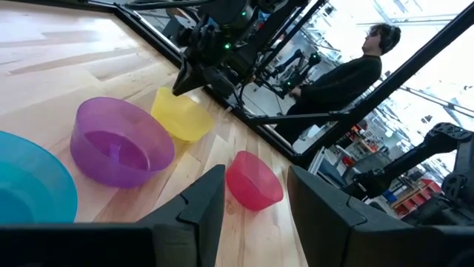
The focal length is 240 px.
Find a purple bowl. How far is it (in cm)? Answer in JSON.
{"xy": [122, 147], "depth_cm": 32.0}
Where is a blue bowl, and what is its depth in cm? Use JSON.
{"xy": [38, 193], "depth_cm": 19.8}
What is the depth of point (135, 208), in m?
0.269
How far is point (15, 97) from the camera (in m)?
0.265
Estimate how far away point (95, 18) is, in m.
0.557
